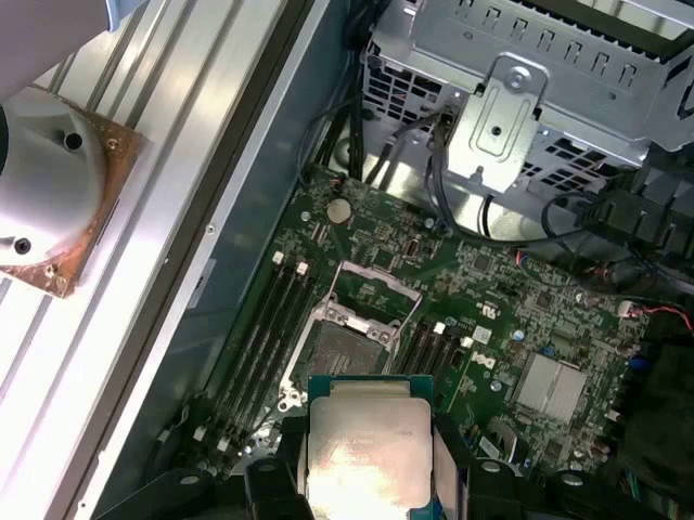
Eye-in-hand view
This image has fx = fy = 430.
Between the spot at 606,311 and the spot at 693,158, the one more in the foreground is the spot at 693,158.
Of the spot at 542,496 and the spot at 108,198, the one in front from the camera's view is the spot at 542,496.
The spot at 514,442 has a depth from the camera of 11 inches.
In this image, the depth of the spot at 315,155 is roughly 15 inches.
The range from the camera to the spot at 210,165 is 8 inches.
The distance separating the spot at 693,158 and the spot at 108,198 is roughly 17 inches.
